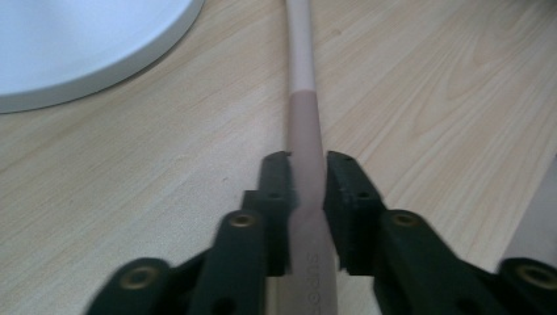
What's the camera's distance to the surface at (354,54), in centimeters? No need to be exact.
18 centimeters
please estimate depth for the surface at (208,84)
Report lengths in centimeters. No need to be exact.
16 centimeters
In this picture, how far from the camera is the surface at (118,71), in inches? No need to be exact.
6 inches
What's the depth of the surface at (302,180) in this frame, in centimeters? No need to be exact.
10 centimeters
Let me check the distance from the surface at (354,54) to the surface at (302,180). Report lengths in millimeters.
115 millimeters
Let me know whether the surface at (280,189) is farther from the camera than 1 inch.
yes
